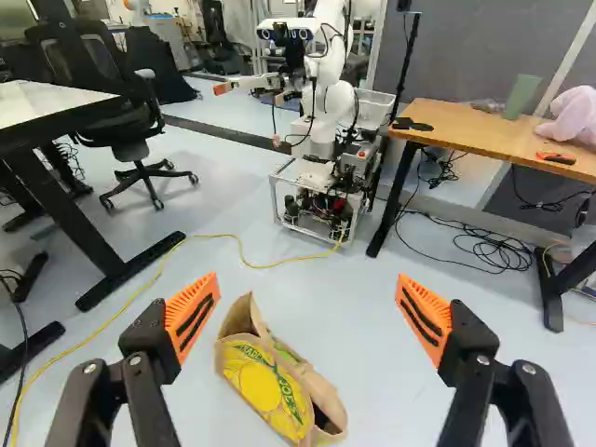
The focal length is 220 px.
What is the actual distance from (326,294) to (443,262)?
726mm

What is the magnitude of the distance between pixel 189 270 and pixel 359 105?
1.23 m

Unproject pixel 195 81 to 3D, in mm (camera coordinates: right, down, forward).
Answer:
(-2518, -3394, 4961)

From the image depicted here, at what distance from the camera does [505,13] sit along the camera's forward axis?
940 millimetres

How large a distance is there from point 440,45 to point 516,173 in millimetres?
793

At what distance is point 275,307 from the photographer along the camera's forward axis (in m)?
1.07

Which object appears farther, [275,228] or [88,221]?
[275,228]

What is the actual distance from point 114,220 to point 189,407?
4.555 ft

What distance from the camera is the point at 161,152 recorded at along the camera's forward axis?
2328 millimetres

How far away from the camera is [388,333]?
98.6 cm

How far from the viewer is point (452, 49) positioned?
111.0 cm

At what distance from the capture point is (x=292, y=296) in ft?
3.66

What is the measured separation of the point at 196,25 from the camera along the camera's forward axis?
546.6cm

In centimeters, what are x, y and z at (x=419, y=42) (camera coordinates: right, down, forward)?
(59.9, -100.9, 116.1)

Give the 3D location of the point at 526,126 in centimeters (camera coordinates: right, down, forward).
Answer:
(91.4, -44.0, 90.0)

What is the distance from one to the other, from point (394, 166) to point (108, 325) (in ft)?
6.01

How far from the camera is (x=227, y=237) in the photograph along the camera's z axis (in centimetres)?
141.4

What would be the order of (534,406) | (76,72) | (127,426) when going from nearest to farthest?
1. (534,406)
2. (127,426)
3. (76,72)

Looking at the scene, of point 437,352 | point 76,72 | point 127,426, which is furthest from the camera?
point 76,72

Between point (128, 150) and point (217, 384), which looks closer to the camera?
point (217, 384)

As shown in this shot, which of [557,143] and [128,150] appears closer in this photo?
[557,143]

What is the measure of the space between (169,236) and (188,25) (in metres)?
6.77

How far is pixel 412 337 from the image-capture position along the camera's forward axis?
0.97m
